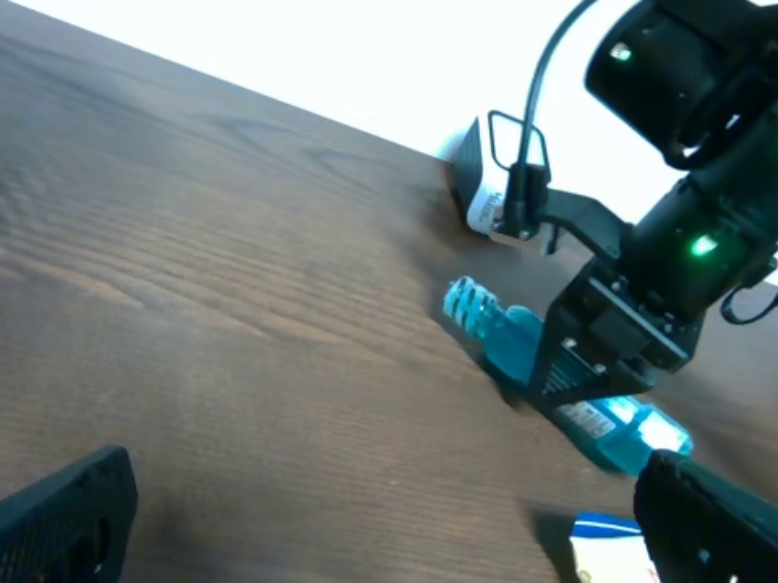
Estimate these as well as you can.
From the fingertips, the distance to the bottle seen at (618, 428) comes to 10.7 inches.
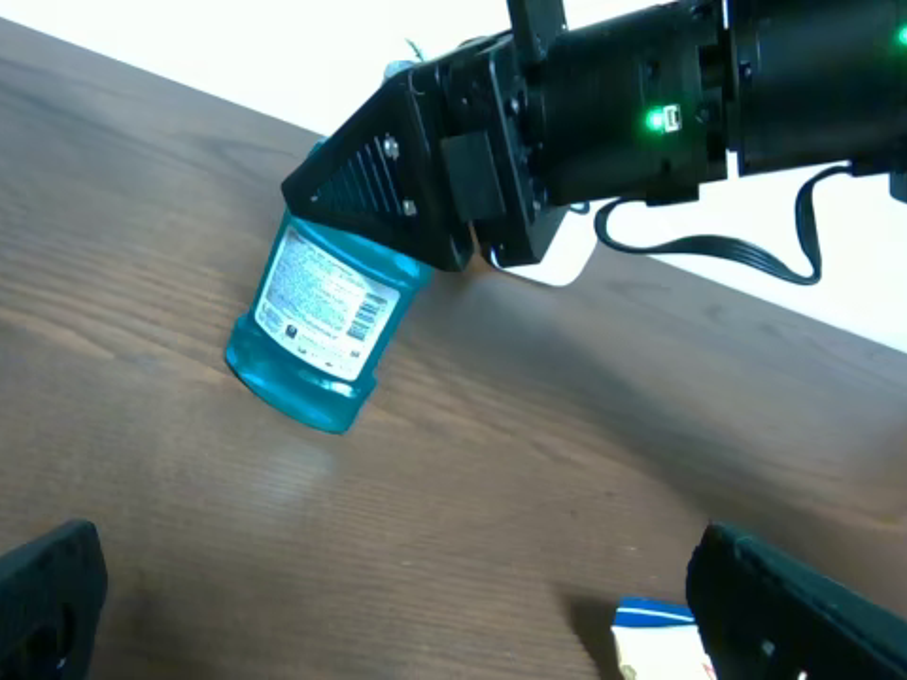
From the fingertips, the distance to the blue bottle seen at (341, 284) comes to 7.3 inches.
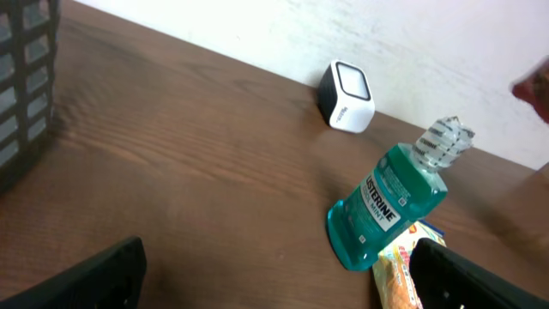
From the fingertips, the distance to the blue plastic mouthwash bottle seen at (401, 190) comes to 7.2 inches.
